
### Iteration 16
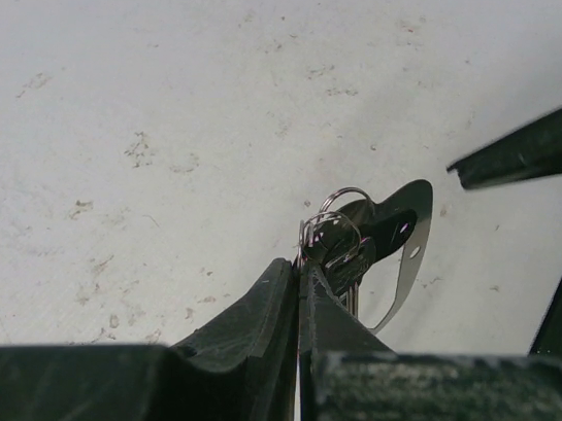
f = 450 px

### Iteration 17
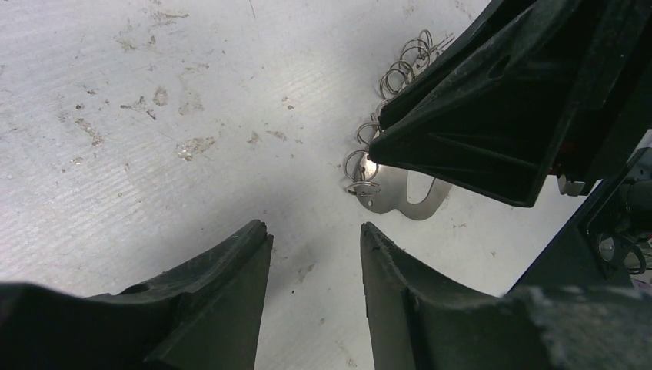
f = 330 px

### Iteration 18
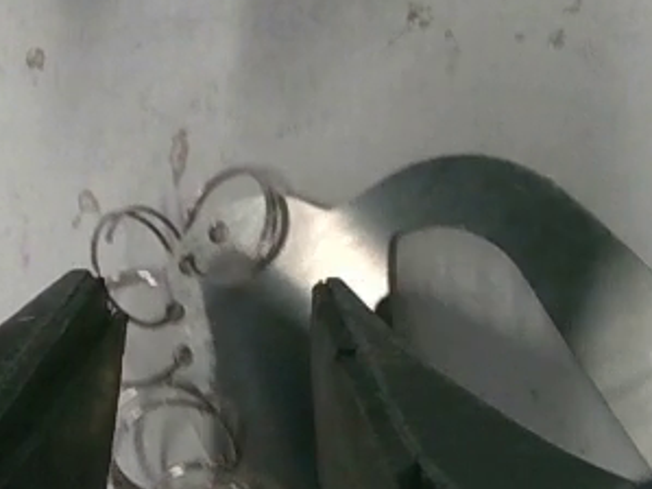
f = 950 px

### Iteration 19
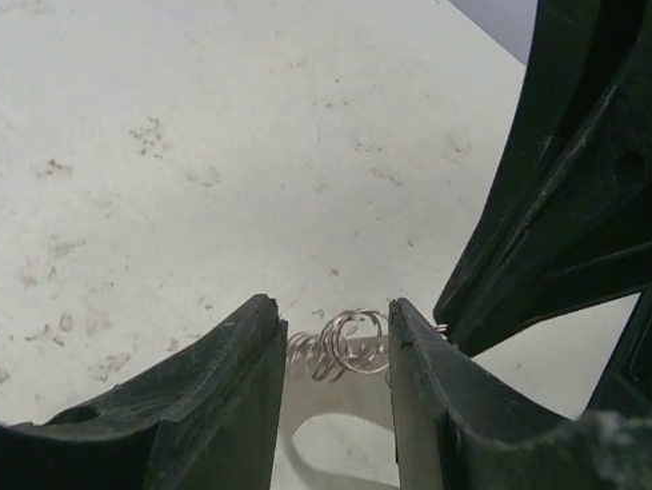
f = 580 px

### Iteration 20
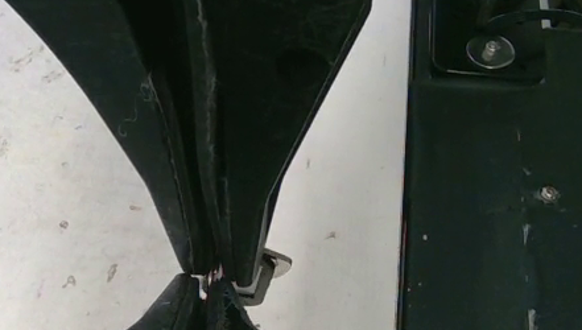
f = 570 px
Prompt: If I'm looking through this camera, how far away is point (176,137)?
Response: Maybe 10.2 centimetres.

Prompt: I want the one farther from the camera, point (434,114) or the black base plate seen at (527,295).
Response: Point (434,114), I'd say.

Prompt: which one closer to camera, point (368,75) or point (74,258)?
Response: Point (74,258) is closer to the camera.

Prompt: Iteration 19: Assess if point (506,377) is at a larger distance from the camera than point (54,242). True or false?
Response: true

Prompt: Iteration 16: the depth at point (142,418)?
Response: Roughly 3.4 centimetres from the viewpoint.

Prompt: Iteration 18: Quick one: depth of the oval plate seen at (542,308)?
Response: Looks like 16.2 centimetres.

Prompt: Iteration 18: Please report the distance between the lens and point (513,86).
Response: 16.7 centimetres.

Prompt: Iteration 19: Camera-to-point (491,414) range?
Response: Its depth is about 7.3 centimetres.

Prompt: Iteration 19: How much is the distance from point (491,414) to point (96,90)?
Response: approx 40.4 centimetres

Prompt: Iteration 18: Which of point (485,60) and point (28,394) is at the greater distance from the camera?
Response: Point (485,60), it's more distant.

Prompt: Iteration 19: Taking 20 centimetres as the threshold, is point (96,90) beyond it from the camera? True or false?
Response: true

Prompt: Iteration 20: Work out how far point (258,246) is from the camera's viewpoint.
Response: 12.9 centimetres.

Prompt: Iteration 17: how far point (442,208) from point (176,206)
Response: Around 19.5 centimetres, point to point.

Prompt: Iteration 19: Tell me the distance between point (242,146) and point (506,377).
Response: Roughly 25.5 centimetres in a straight line.

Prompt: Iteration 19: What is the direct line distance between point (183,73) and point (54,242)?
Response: Somewhere around 18.8 centimetres.

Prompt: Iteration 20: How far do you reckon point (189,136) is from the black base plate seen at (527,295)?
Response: Around 25.9 centimetres, point to point.

